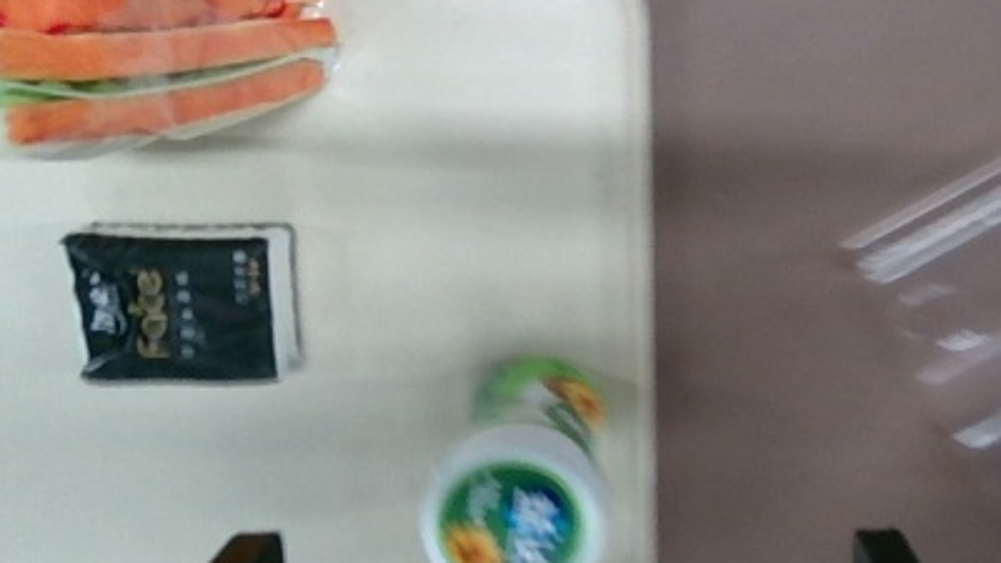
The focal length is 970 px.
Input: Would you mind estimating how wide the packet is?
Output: 72 millimetres.
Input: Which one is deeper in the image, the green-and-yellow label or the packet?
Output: The packet.
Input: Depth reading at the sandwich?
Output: 271 millimetres.
